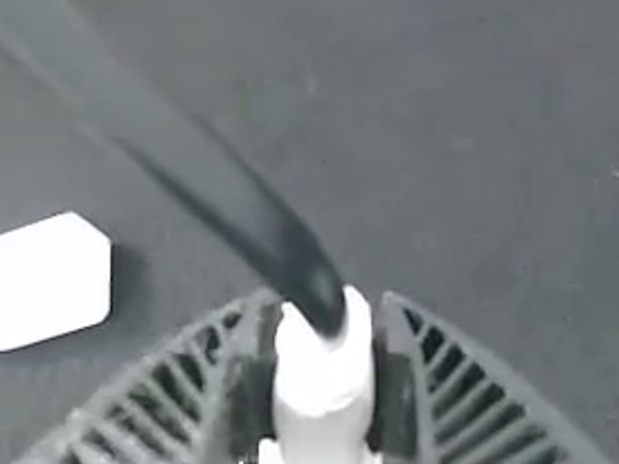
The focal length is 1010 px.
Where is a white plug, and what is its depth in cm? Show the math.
Position in the image: (323, 411)
Endpoints: (273, 396), (374, 396)
Size in the image = 374 − 273 = 101 px
True size ≈ 1.2 cm
Depth = focal length × true size / size in the image = 1010 × 1.2 / 101 = 12.0 cm
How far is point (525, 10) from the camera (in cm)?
30.9
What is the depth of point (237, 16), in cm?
34.1
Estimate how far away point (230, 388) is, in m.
0.110
